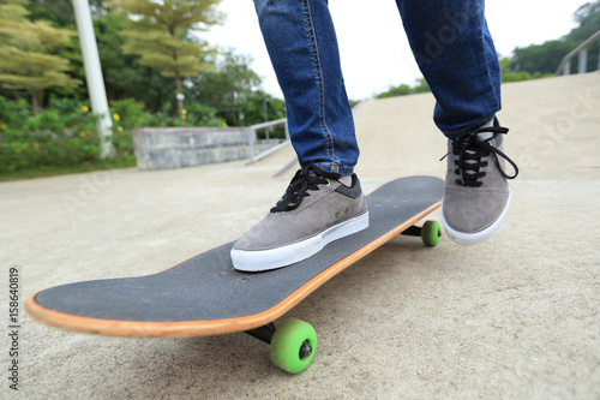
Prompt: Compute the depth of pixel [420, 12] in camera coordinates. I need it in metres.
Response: 0.663 m

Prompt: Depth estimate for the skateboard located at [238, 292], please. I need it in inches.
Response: 20.1 in

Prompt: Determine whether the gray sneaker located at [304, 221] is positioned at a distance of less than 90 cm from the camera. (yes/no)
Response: yes

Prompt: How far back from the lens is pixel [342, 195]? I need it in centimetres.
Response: 69.2 cm

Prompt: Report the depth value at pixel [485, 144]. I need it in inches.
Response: 28.1 in

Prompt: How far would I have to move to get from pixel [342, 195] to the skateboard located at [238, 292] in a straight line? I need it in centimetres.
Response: 27.3 cm

